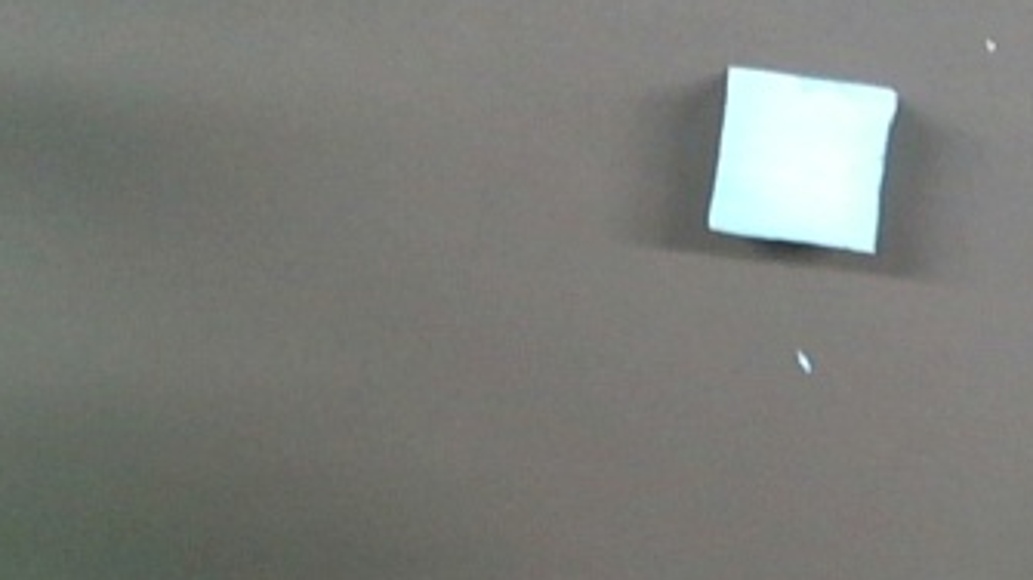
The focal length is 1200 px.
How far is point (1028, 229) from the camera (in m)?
0.485
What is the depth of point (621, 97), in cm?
48.2
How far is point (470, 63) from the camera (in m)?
0.482
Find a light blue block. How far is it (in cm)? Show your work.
Position in the image: (806, 140)
Opposite edges: (718, 148), (883, 171)
Size in pixels = √((883 - 718)² + (171 - 148)²) = 167 px
Physical size ≈ 6.3 cm
Depth = focal length · physical size / size in pixels = 1200 · 6.3 / 167 = 45.3 cm
